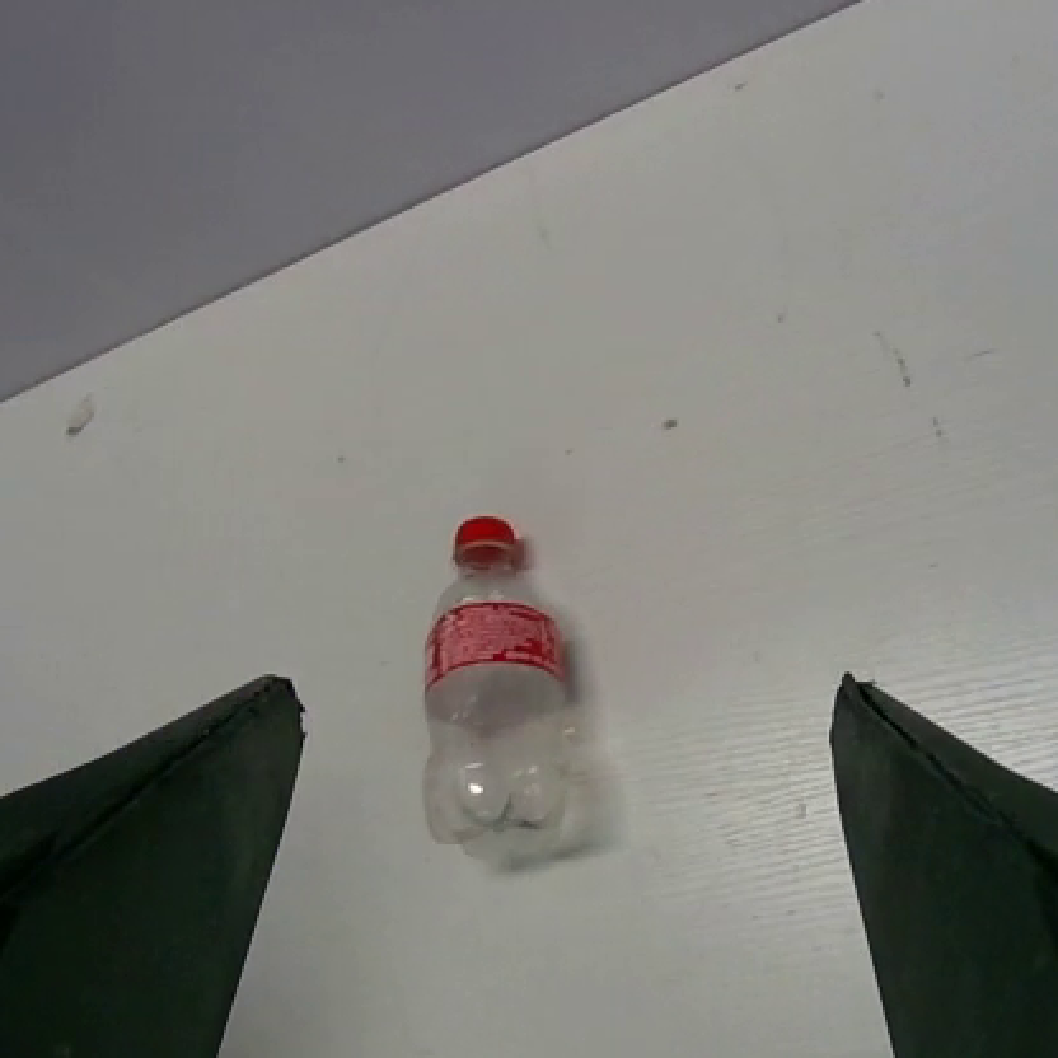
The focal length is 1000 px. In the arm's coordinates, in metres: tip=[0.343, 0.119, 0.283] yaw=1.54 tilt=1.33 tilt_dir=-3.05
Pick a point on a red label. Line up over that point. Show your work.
Red label: at (489, 632)
Going straight down, the gripper lands at: (911, 900)
Error right in the image: about -0.156 m
Error up in the image: about 0.113 m
Image right, in the arm's axes = (cos(yaw), sin(yaw)) = (cos(1.54), sin(1.54)) = (0.031, 1.000)
Image up, in the arm's axes = (-sin(yaw), cos(yaw)) = (-1.000, 0.031)
Move = error right * image right + error up * image up = -0.156 * (0.031, 1.000) + 0.113 * (-1.000, 0.031) = (-0.118, -0.152) m
New position = tip + move = (0.343, 0.119) + (-0.118, -0.152) = (0.225, -0.033) m
Distance to move = sqrt((-0.118)^2 + (-0.152)^2) = 0.192 m
Already lined up (within 0.02 m)? 0.192 >= 0.02, so no
